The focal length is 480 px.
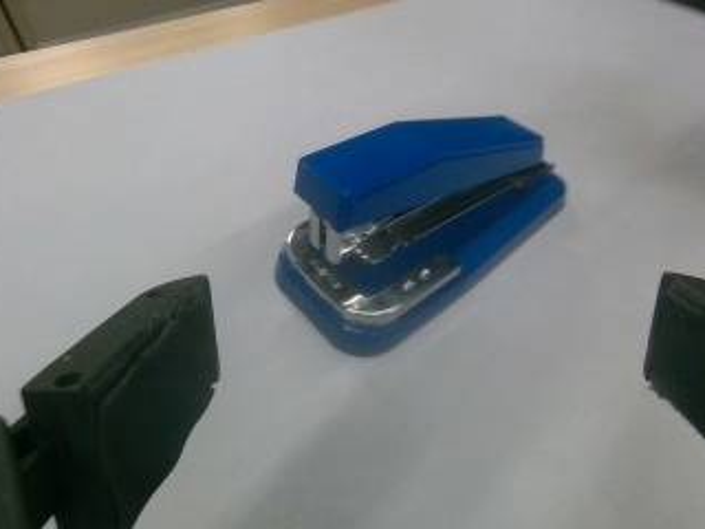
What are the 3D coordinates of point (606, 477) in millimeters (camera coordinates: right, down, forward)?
(76, 64, 138)

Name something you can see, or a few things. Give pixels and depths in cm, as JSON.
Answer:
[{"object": "stapler", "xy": [421, 228], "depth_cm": 17.0}]

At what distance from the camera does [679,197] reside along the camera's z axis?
22.7 cm

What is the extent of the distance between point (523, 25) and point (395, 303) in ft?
0.98

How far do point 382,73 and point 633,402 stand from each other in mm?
230

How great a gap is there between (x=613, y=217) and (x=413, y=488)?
0.517 feet

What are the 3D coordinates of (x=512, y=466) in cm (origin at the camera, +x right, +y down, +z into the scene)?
(4.8, 6.0, 14.0)

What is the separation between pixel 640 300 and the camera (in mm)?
183

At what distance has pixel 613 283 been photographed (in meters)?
0.19

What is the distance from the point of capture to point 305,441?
5.64 inches

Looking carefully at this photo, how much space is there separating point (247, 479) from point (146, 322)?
8.1cm

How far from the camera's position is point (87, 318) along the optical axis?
6.69 inches

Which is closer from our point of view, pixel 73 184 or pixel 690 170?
pixel 73 184

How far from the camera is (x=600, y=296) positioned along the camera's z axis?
18.4 cm

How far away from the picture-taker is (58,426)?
60 millimetres

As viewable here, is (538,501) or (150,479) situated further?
(538,501)

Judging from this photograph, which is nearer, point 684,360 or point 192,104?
point 684,360

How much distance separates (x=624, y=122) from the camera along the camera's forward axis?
0.27 m
